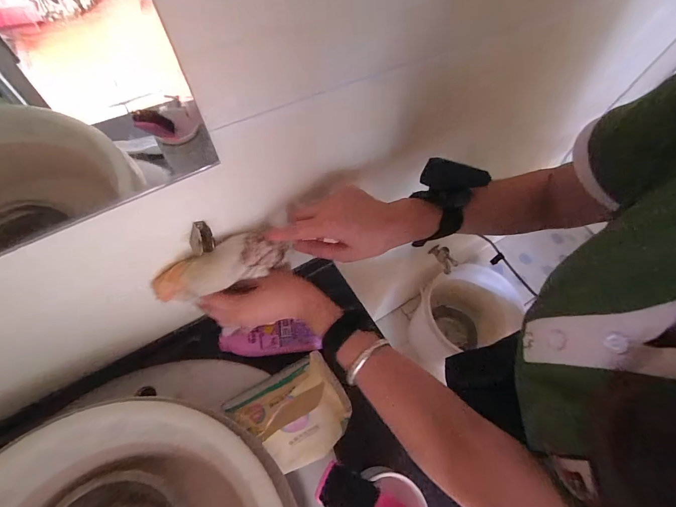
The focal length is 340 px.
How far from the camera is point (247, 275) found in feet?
1.203

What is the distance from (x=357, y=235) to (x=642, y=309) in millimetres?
226

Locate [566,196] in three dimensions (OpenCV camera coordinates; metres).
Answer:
(0.249, -0.062, 0.367)

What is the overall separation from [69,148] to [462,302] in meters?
1.234

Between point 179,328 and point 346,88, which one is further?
point 179,328

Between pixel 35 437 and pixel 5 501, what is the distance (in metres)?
0.068

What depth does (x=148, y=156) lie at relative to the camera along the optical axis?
666 mm

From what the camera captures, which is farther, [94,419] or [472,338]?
[472,338]

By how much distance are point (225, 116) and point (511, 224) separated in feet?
1.085

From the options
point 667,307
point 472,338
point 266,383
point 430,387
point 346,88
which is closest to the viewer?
point 667,307

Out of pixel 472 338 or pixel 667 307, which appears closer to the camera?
pixel 667 307

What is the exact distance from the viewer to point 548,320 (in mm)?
236

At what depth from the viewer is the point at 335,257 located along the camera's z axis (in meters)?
0.368

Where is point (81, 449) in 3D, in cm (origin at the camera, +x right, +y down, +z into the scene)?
(-28.0, 21.4, 36.8)

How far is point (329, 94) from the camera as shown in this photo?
294 mm

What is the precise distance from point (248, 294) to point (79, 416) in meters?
0.221

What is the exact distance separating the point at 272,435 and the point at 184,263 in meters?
0.232

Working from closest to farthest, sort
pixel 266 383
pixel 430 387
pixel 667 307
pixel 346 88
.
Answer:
pixel 667 307
pixel 346 88
pixel 430 387
pixel 266 383

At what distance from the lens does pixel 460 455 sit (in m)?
0.261

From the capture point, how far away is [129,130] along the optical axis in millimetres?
696

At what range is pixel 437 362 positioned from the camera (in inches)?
49.94

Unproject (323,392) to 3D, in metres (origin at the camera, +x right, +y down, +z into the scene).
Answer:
(-0.019, 0.179, 0.434)

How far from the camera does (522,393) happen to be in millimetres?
255
